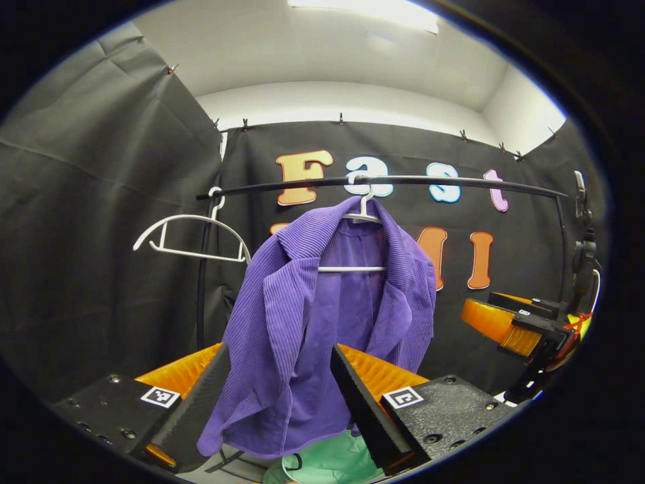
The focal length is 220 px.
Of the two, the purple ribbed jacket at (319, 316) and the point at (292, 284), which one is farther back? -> The purple ribbed jacket at (319, 316).
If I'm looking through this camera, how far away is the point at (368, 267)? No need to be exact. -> 37 cm.
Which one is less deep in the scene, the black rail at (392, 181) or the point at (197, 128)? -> The black rail at (392, 181).
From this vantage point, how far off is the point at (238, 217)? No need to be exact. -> 95 cm.
